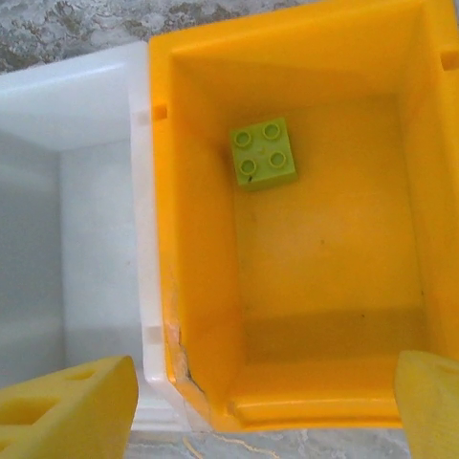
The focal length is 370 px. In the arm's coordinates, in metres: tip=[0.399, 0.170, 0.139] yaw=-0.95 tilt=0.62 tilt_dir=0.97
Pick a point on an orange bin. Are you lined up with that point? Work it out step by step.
Orange bin: pixel (451, 191)
Spot straight below the gripper: (315, 321)
Offset right in the picture ≈ 0.059 m
Offset up in the picture ≈ 0.054 m
Picture right, in the arm's axes = (cos(yaw), sin(yaw)) = (cos(-0.95), sin(-0.95)) = (0.582, -0.813)
Picture up, in the arm's axes = (-sin(yaw), cos(yaw)) = (0.813, 0.582)
Move = offset right · picture right + offset up · picture up = 0.059 · (0.582, -0.813) + 0.054 · (0.813, 0.582) = (0.078, -0.017) m
Target = tip + move = (0.399, 0.170) + (0.078, -0.017) = (0.477, 0.153) m
Length of the move = √(0.078² + (-0.017)²) = 0.080 m
Lined up (within 0.02 m)? 0.080 ≥ 0.02, so no
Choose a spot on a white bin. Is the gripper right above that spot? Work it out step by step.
White bin: pixel (51, 125)
Spot straight below the gripper: (315, 321)
Offset right in the picture ≈ -0.140 m
Offset up in the picture ≈ 0.111 m
Picture right, in the arm's axes = (cos(yaw), sin(yaw)) = (cos(-0.95), sin(-0.95)) = (0.582, -0.813)
Picture up, in the arm's axes = (-sin(yaw), cos(yaw)) = (0.813, 0.582)
Move = offset right · picture right + offset up · picture up = -0.140 · (0.582, -0.813) + 0.111 · (0.813, 0.582) = (0.009, 0.178) m
Target = tip + move = (0.399, 0.170) + (0.009, 0.178) = (0.408, 0.348) m
Length of the move = √(0.009² + 0.178²) = 0.178 m
Lined up (within 0.02 m)? 0.178 ≥ 0.02, so no
